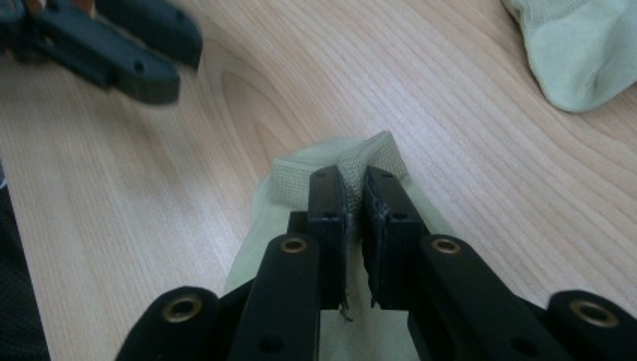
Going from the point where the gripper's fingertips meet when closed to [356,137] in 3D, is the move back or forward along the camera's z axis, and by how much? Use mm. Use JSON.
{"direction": "forward", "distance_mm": 45}

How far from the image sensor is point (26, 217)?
0.523ft

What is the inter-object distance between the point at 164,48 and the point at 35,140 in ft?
0.391

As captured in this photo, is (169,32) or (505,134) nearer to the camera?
(169,32)

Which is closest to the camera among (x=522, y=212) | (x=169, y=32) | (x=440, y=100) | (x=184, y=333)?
(x=184, y=333)

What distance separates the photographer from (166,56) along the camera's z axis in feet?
0.372

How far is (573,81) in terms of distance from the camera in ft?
0.494

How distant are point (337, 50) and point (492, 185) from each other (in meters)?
0.104

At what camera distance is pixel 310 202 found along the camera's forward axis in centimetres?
8.2

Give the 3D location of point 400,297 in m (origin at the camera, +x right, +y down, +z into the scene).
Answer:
(0.019, 0.028, 0.077)

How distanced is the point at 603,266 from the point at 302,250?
13.1 cm

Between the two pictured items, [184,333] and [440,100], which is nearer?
[184,333]

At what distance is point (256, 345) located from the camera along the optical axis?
4.7 cm

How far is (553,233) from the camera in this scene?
0.134m

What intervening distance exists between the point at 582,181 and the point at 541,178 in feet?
0.054

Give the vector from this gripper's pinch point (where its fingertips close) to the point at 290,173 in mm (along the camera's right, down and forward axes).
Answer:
(-18, -9, 4)

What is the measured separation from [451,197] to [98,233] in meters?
0.163

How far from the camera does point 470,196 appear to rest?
0.468ft

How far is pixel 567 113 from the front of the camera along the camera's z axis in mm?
151

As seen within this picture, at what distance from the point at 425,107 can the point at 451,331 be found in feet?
0.412

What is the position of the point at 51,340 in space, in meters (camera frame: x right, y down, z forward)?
(-0.113, 0.068, 0.138)

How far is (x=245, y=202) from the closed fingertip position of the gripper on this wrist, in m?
0.058

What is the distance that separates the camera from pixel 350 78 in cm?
16.9

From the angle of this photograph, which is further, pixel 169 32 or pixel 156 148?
pixel 156 148

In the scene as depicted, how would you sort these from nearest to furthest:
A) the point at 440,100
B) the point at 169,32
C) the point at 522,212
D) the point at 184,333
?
the point at 184,333, the point at 169,32, the point at 522,212, the point at 440,100

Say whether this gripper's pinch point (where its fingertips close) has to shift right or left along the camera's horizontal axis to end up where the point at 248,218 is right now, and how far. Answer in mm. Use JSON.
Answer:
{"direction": "left", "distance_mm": 40}

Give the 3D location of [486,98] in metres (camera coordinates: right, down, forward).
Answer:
(0.082, -0.040, 0.158)
